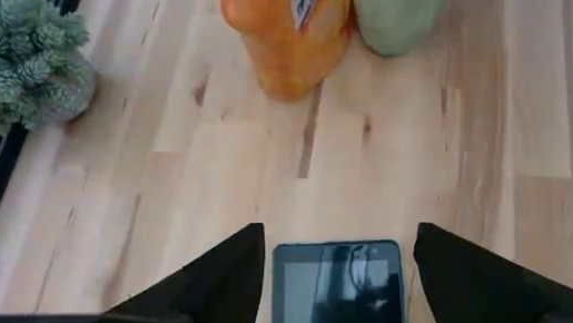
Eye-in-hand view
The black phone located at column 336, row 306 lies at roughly 0.314 m from the camera.
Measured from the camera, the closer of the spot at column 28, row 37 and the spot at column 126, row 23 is the spot at column 28, row 37.
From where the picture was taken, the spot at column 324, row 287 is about 0.322 m away.
